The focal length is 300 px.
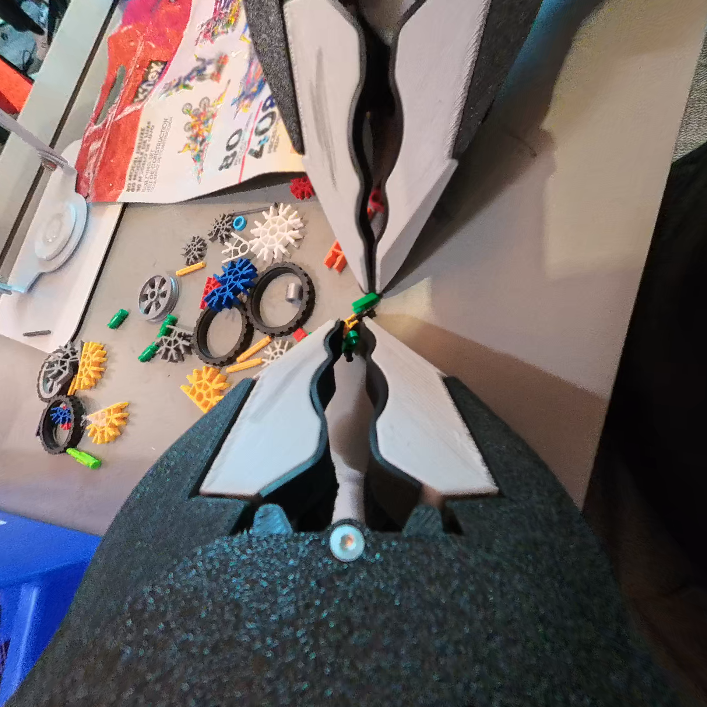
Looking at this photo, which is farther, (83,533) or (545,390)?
(83,533)

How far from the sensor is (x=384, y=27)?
9.9 centimetres

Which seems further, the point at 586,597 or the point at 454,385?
the point at 454,385

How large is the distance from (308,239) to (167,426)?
149 millimetres

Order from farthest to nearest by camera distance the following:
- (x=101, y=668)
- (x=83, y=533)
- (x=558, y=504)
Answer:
1. (x=83, y=533)
2. (x=558, y=504)
3. (x=101, y=668)

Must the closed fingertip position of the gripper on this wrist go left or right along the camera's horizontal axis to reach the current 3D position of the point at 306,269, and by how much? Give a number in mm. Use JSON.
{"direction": "left", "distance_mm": 28}

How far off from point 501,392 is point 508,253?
2.46 inches

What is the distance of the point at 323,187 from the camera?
0.395ft

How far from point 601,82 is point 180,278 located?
0.261 m

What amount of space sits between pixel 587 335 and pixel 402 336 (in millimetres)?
73

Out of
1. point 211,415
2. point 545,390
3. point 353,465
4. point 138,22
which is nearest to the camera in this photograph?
point 211,415

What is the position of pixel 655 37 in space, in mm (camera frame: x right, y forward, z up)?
(129, 127, 135)

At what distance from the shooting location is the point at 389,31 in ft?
0.328

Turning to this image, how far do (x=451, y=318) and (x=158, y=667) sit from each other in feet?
0.439

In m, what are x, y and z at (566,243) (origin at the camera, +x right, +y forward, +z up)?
(0.089, 0.124, 0.046)

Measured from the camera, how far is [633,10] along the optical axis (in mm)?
132

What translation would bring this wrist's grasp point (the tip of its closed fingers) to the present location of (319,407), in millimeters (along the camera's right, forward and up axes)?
(-10, -66, -31)

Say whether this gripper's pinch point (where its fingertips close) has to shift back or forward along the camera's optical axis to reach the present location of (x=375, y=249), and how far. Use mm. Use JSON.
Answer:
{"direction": "back", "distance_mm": 21}

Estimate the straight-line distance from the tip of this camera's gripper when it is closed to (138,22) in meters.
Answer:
0.440

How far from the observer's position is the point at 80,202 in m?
0.289

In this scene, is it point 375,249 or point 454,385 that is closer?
point 454,385

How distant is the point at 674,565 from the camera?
0.161 m

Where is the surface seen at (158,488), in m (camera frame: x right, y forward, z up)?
(-0.042, 0.064, -0.029)

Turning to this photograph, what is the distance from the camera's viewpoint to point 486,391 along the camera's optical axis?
12.5 centimetres

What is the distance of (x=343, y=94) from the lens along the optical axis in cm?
10.1

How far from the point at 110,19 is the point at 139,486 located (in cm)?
61.6

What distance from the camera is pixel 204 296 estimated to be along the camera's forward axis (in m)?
0.198
